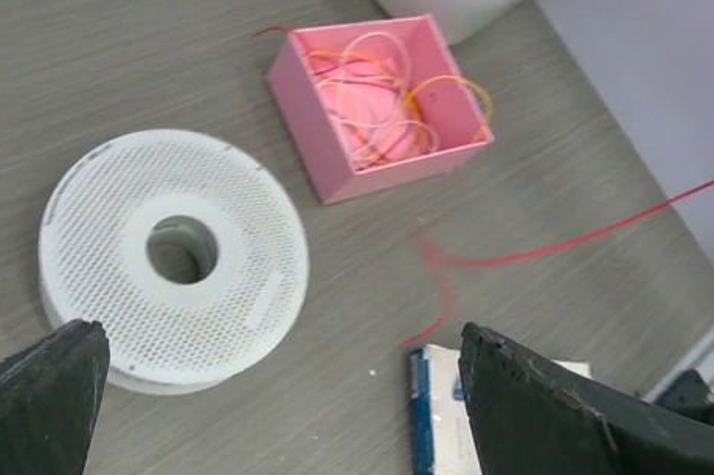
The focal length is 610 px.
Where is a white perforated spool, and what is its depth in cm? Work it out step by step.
Pixel: (180, 337)
Opposite edges: (75, 165), (267, 352)
Size in the image = √((267 − 75)² + (352 − 165)²) = 268 px
Actual size ≈ 19.6 cm
Depth = focal length × actual size ÷ size in the image = 610 × 19.6 ÷ 268 = 44.6 cm
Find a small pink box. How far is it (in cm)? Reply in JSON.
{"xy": [446, 101], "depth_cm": 62.6}
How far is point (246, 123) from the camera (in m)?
0.586
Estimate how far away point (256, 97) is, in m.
0.601
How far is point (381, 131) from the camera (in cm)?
63.7
